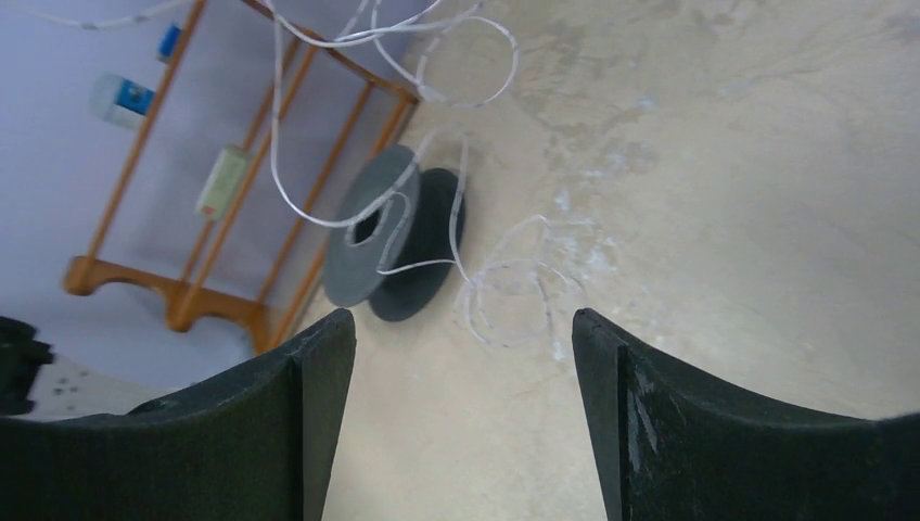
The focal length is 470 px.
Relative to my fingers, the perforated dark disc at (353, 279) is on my left.
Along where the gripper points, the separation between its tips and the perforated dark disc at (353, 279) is 0.235 metres.
